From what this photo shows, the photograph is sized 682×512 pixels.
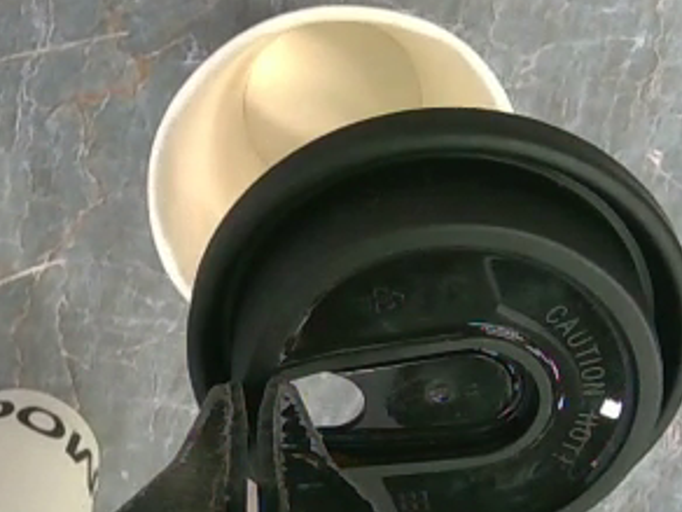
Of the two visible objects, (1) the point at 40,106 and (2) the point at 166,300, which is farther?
(2) the point at 166,300

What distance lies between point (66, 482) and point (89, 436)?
1.71 inches

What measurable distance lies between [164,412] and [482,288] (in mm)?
248

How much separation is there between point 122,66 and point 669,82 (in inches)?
7.41

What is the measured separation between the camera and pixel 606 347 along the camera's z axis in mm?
147

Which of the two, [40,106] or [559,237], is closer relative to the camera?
[559,237]

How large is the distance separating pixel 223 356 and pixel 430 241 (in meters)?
0.05

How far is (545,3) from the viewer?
313 millimetres

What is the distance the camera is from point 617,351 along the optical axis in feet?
0.48

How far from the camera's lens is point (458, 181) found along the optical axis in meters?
0.14

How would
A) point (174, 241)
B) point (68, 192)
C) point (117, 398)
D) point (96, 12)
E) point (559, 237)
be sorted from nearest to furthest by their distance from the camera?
point (559, 237) → point (174, 241) → point (96, 12) → point (68, 192) → point (117, 398)

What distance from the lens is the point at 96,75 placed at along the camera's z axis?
0.32 metres

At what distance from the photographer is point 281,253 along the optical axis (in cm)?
14.6

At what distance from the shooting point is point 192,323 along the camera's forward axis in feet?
0.52

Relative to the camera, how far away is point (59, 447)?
33.2 centimetres

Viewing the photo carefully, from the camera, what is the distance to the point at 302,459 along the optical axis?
104mm

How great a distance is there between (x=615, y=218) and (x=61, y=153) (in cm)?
23.3

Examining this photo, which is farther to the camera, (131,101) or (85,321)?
(85,321)

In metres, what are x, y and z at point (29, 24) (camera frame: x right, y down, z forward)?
(-0.108, -0.080, 0.311)

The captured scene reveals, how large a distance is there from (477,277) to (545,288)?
0.034ft

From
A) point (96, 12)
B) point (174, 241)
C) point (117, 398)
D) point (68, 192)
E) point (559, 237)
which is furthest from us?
point (117, 398)

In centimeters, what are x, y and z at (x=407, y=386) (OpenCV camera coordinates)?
(1.1, 2.2, 15.4)

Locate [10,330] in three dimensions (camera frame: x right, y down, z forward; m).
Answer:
(-0.131, 0.030, 0.352)
